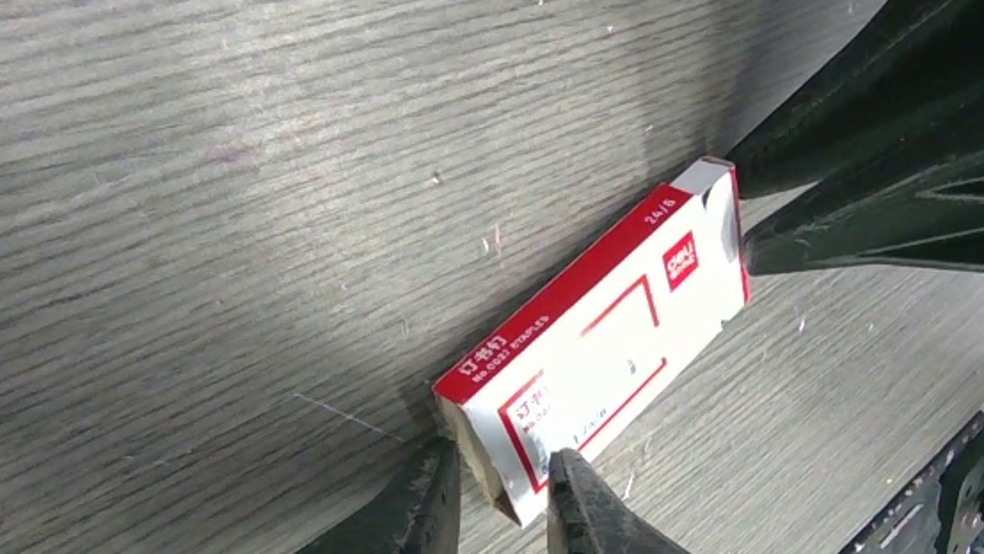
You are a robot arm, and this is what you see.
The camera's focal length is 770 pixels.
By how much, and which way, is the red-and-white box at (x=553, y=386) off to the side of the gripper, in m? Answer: I'd say 0.011 m right.
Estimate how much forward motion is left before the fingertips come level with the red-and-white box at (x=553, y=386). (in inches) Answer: 0.4 in more.
